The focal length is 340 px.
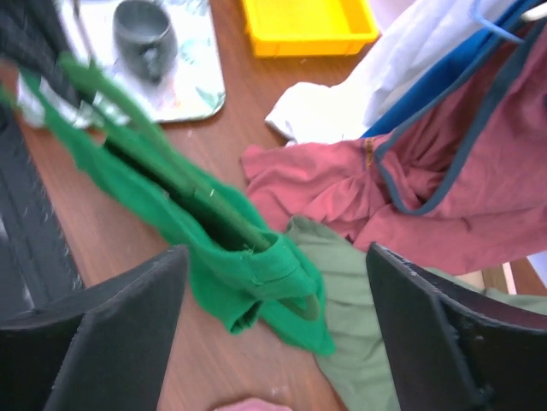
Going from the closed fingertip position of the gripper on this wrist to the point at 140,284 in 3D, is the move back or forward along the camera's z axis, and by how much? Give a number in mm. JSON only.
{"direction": "back", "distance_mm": 51}

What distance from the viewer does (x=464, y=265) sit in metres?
0.484

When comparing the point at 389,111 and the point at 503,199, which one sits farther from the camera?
the point at 389,111

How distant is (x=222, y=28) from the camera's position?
24.95 inches

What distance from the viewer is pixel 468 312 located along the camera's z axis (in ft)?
0.241

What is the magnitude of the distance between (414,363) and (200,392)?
437 mm

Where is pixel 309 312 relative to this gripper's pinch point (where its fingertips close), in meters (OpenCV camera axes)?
(0.026, 0.067, 0.132)

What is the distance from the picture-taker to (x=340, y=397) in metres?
0.472

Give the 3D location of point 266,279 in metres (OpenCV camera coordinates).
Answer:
(-0.010, 0.050, 0.244)

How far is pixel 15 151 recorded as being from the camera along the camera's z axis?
487 millimetres

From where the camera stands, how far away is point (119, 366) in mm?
86

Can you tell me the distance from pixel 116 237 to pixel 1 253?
143mm

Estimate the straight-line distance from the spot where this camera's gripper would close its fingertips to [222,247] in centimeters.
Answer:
13.1

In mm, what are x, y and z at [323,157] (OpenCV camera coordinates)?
(66, -80, 514)

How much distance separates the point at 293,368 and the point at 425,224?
0.928 ft

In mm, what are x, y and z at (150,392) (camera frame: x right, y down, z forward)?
(-41, 58, 106)

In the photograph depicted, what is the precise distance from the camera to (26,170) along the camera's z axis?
483mm

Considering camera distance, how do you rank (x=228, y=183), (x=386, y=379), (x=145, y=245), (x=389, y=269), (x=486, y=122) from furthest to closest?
1. (x=228, y=183)
2. (x=145, y=245)
3. (x=386, y=379)
4. (x=486, y=122)
5. (x=389, y=269)

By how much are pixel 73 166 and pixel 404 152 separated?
19.00 inches

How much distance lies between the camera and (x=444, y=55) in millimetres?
414

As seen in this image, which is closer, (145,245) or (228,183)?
(145,245)

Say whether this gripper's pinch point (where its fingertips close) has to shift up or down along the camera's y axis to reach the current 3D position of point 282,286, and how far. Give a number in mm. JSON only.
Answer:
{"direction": "down", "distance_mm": 38}

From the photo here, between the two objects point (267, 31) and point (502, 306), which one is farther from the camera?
point (267, 31)

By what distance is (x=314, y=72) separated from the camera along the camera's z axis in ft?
2.137

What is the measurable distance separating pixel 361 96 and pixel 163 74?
33.4 cm

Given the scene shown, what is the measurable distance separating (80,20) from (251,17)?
0.291 metres

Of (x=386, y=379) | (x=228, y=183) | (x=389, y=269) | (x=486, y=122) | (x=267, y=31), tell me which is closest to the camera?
(x=389, y=269)
